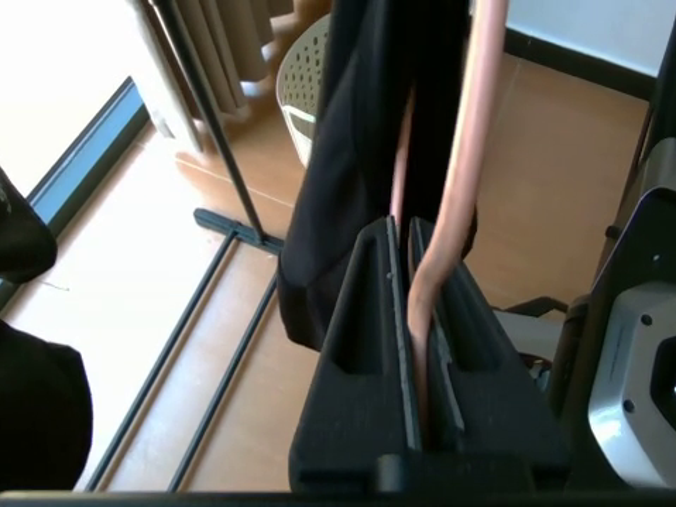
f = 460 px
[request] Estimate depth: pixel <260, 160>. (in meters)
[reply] 1.34 m
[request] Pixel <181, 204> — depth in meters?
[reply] 1.29 m
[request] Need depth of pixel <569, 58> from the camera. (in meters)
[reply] 1.35 m
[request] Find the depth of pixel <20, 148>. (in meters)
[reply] 1.33 m
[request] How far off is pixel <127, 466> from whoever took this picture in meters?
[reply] 1.02 m
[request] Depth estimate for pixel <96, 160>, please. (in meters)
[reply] 1.31 m
